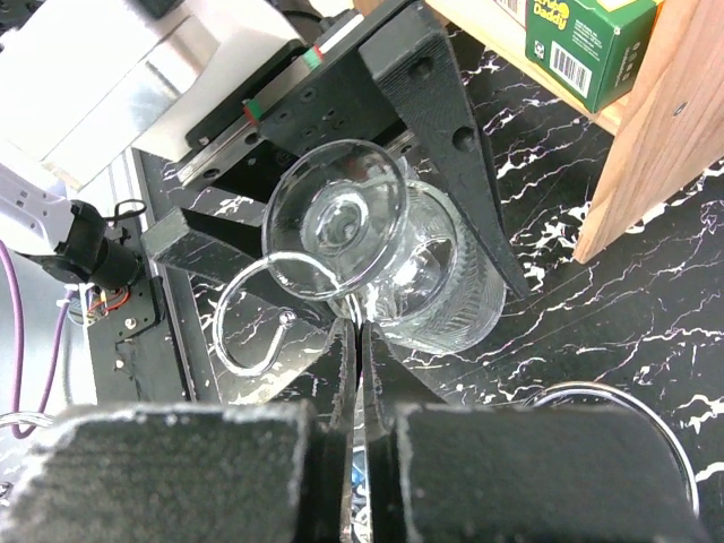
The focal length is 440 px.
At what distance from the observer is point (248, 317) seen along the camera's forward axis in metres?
0.551

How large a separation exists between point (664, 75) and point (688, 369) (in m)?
0.296

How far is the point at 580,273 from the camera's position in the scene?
0.461 meters

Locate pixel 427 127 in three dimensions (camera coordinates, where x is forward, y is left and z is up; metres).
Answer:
(0.141, -0.019, 0.048)

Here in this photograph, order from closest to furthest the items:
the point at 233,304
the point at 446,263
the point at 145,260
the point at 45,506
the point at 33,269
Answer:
1. the point at 45,506
2. the point at 446,263
3. the point at 233,304
4. the point at 145,260
5. the point at 33,269

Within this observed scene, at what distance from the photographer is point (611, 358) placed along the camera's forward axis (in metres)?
0.425

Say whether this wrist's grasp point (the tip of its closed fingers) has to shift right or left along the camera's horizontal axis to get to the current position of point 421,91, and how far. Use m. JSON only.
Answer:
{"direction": "right", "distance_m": 0.018}

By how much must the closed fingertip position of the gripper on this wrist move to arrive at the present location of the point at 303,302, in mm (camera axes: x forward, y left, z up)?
(34, 24, 9)

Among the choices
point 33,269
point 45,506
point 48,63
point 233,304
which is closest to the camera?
point 45,506

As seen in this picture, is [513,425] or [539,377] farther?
[539,377]

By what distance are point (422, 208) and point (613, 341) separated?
35.6cm

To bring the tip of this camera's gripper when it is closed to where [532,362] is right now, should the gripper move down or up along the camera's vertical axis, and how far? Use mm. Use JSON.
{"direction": "down", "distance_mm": 67}

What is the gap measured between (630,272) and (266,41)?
0.444m

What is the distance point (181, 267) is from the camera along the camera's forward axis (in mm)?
159

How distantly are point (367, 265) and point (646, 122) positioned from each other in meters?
0.224

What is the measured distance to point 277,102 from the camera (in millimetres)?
132

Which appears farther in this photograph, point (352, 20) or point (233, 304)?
point (233, 304)

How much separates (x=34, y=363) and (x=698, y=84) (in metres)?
0.796

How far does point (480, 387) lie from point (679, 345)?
18.9 centimetres

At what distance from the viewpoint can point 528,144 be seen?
53.0 centimetres

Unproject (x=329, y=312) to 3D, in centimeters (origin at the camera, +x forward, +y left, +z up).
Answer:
(18.5, 1.5, -1.5)

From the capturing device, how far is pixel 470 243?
173 millimetres

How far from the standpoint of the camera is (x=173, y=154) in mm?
149

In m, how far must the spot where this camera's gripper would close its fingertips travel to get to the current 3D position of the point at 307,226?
0.042

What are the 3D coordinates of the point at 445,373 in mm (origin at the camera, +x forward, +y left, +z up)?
(462, -82, -102)

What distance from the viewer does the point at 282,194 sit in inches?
6.13

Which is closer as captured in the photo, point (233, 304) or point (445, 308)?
point (445, 308)
